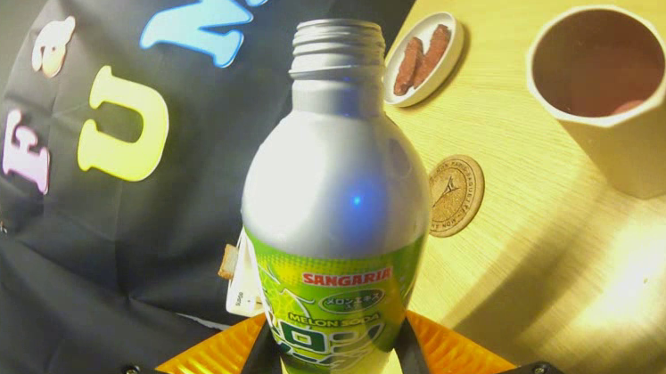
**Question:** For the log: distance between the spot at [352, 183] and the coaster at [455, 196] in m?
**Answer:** About 0.269 m

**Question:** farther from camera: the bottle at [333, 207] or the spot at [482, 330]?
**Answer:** The spot at [482, 330]

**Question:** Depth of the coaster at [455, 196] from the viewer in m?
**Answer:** About 0.308 m

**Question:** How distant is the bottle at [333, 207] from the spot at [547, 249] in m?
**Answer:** About 0.201 m

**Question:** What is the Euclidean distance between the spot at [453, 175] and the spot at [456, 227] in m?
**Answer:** About 0.075 m

